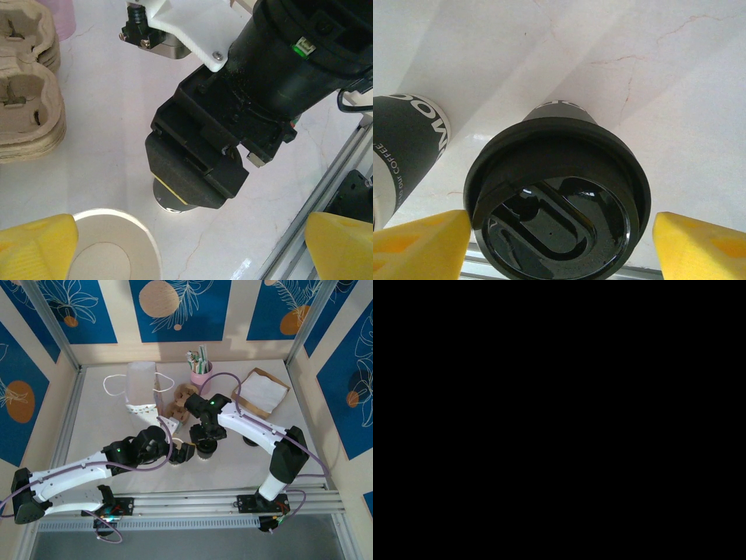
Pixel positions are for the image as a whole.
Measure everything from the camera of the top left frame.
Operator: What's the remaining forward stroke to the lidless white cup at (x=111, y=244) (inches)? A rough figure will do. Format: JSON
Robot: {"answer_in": 4}
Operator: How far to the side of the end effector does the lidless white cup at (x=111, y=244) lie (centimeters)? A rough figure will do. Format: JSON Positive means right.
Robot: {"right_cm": -8}
